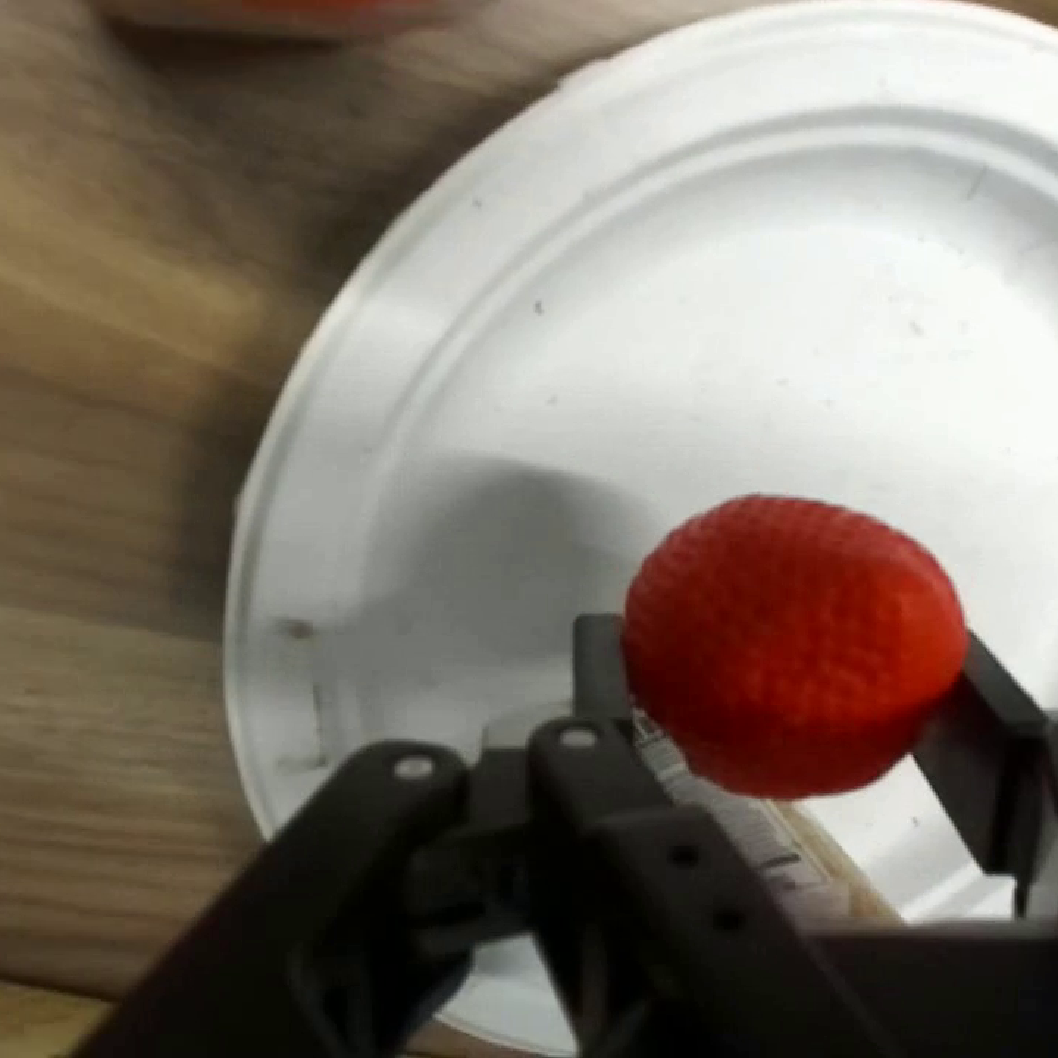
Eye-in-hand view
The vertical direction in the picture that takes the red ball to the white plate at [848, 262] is up.
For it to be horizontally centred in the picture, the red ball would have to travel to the left.
